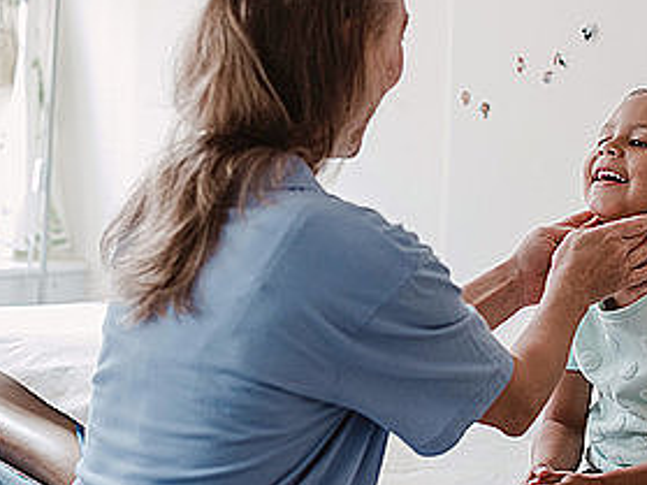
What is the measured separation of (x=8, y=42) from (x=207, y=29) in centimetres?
267

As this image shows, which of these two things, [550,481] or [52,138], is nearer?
[550,481]

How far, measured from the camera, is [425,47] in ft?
10.6

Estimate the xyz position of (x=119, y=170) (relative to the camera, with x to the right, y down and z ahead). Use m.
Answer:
(-0.48, -0.17, 3.98)

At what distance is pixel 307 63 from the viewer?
1.42 metres

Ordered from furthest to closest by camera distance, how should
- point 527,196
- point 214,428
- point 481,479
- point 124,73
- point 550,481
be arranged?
point 124,73 > point 527,196 > point 481,479 > point 550,481 > point 214,428

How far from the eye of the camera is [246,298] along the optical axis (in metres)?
1.34

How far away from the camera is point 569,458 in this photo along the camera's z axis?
2.16 meters

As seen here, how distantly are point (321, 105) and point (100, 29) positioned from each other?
2654 millimetres

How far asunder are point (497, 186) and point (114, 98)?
1.24 metres

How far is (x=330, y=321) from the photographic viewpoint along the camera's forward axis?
1345mm

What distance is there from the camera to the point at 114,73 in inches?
157

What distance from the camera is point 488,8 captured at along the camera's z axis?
305 cm

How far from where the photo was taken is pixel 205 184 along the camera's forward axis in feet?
4.59

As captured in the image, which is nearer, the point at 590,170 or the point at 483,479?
the point at 590,170

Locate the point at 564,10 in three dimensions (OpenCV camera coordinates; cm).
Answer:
(42, -40, 292)

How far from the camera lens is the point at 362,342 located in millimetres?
1363

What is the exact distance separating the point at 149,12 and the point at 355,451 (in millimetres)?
2558

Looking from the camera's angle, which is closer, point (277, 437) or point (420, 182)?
point (277, 437)

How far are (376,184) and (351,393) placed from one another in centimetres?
203

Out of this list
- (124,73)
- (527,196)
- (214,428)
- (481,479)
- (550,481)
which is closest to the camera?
(214,428)

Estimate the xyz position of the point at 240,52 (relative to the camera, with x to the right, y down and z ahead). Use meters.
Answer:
(-0.07, -0.16, 1.42)

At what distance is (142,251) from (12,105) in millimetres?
2682
